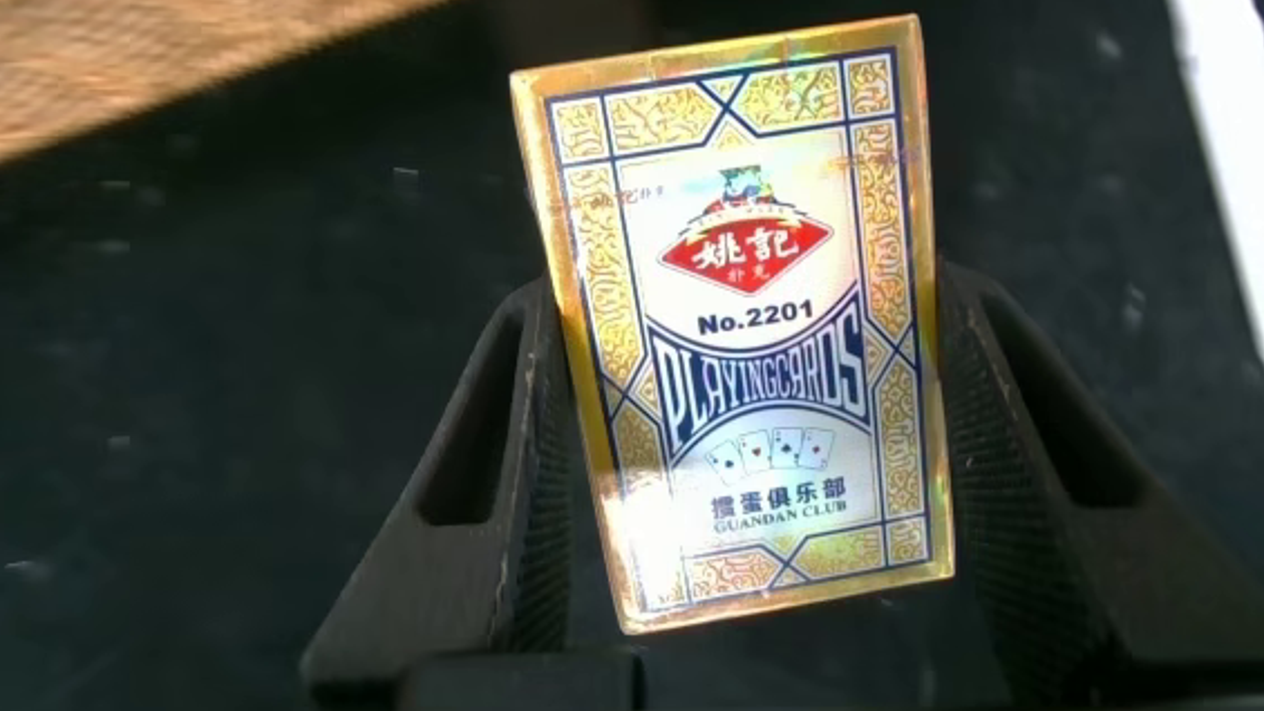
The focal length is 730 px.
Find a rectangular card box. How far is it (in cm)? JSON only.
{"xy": [730, 166], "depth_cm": 10.3}
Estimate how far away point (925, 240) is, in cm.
10.9
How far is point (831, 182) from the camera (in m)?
0.105
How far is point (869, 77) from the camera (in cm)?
10.3
